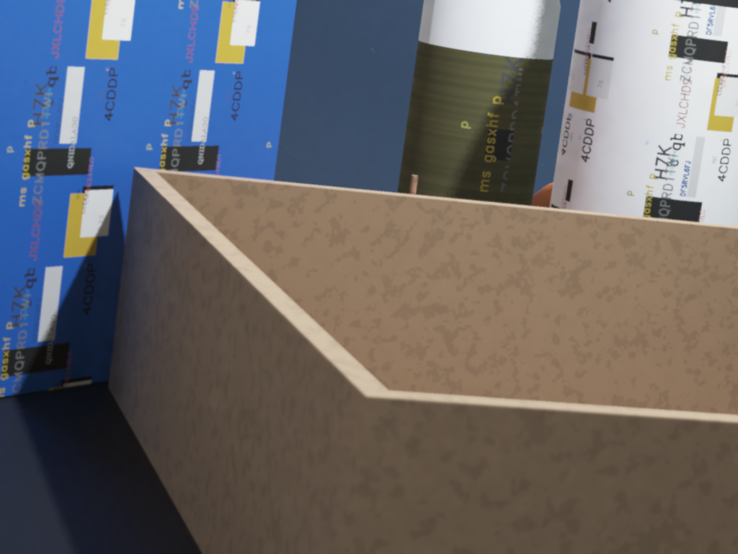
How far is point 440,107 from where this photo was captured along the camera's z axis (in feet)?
2.997

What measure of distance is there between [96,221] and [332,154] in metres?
0.680

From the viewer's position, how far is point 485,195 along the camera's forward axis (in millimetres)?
915

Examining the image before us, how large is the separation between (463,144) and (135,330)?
27.7 centimetres

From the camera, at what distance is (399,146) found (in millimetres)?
1349

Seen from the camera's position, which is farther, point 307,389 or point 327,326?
point 327,326

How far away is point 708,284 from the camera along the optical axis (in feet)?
2.471

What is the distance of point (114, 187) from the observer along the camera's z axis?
0.699 meters

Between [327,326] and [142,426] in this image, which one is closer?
[142,426]

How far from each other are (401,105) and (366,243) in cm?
63.6

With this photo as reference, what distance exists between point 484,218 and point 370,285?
0.150 ft

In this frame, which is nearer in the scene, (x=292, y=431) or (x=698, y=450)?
(x=698, y=450)

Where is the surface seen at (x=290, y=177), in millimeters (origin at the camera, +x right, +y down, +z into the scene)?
(-52, -65, 1383)

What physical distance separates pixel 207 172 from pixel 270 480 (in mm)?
268

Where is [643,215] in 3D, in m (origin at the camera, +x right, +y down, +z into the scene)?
(0.106, -0.024, 0.820)

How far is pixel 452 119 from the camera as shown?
35.88 inches

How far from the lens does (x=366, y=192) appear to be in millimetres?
714

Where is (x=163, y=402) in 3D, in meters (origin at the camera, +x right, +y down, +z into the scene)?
(-0.060, 0.037, 0.615)

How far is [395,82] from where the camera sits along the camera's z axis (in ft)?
4.414

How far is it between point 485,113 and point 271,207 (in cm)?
22.4

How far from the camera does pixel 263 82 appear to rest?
29.57 inches

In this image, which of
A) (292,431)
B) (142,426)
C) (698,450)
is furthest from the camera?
(142,426)

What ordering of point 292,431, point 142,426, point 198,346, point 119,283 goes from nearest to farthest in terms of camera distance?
point 292,431
point 198,346
point 142,426
point 119,283
